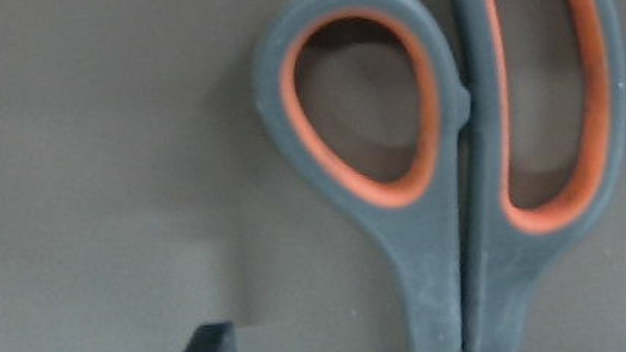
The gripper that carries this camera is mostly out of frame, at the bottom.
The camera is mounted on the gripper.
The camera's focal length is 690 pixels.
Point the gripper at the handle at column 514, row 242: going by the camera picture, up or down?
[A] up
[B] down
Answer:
A
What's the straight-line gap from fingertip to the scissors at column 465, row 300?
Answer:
10 millimetres
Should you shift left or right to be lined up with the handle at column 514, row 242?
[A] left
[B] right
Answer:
B
